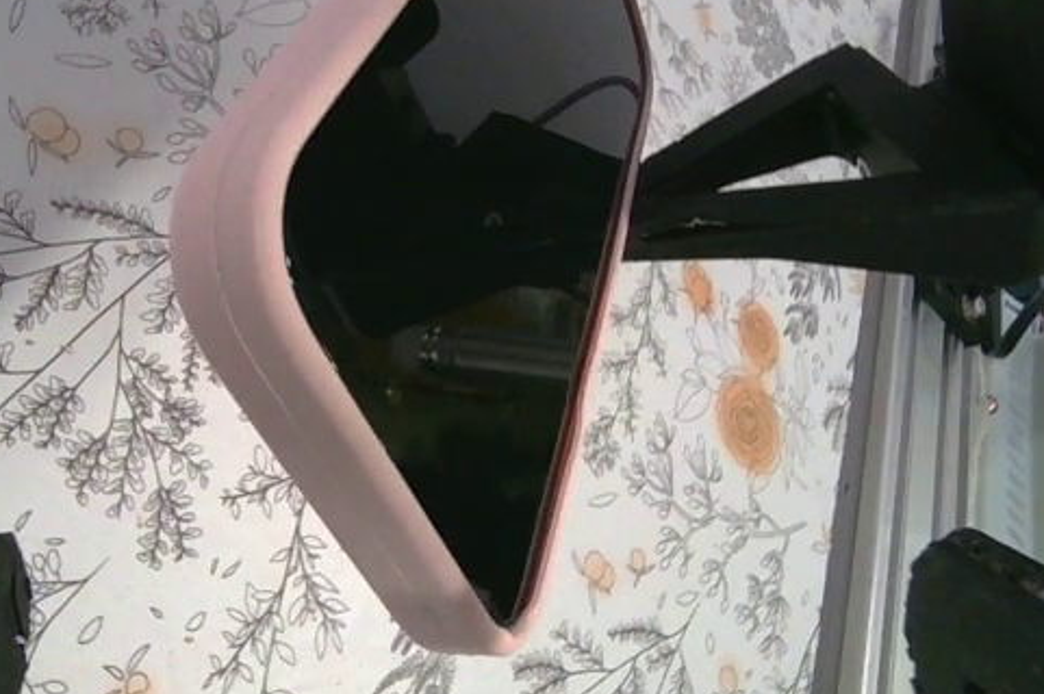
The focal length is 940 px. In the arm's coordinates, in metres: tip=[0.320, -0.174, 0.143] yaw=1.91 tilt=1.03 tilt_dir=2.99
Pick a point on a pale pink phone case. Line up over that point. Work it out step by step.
Pale pink phone case: at (242, 311)
Where the gripper would land: (434, 591)
Offset right in the picture ≈ -0.028 m
Offset up in the picture ≈ 0.022 m
Picture right, in the arm's axes = (cos(yaw), sin(yaw)) = (cos(1.91), sin(1.91)) = (-0.333, 0.943)
Picture up, in the arm's axes = (-sin(yaw), cos(yaw)) = (-0.943, -0.333)
Move = offset right × picture right + offset up × picture up = -0.028 × (-0.333, 0.943) + 0.022 × (-0.943, -0.333) = (-0.011, -0.034) m
Target = tip + move = (0.320, -0.174) + (-0.011, -0.034) = (0.309, -0.208) m
Distance to move = √((-0.011)² + (-0.034)²) = 0.036 m
Lined up already (within 0.02 m)? 0.036 ≥ 0.02, so no
